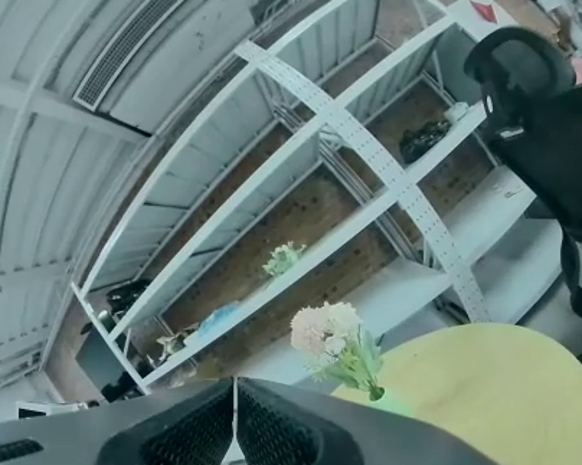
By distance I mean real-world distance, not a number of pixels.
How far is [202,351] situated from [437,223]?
2003mm

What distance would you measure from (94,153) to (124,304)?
4.862 ft

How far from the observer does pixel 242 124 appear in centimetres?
133.2

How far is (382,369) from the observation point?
495mm

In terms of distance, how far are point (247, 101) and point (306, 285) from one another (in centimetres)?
126.4

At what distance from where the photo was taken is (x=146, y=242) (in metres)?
1.478

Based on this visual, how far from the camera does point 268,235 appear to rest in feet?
5.367

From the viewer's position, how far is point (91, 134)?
4.423 feet

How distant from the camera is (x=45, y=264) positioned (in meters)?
1.621

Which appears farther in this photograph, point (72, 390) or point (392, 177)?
point (72, 390)

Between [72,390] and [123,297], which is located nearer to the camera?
[123,297]

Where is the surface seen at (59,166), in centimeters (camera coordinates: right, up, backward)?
(-191.8, 70.3, -123.8)

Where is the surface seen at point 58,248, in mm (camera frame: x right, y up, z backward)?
(-2748, -50, -1704)

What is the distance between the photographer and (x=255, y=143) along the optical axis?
1.573 metres

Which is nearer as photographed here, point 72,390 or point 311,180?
point 311,180

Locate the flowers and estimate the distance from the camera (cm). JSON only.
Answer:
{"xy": [332, 336], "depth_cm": 29.5}

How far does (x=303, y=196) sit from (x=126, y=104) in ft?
4.680

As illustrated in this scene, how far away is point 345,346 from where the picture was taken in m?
0.287
